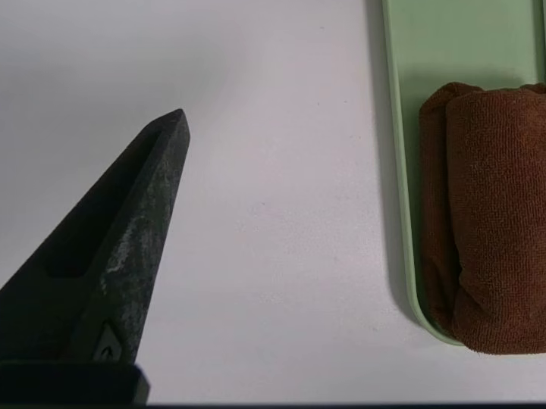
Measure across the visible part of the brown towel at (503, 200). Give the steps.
Real span ≈ 12.4 cm
Opposite edges: (496, 90), (515, 353)
Span in the image = √((515 − 496)² + (353 − 90)²) = 264 px
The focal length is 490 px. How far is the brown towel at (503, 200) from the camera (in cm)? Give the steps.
Depth = focal length × real span / span in the image = 490 × 12.4 / 264 = 23.0 cm
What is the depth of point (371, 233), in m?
0.266
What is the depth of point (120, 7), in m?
0.240
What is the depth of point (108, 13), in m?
0.238
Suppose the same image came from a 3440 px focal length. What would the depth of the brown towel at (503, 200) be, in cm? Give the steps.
Depth = focal length × real span / span in the image = 3440 × 12.4 / 264 = 161.6 cm
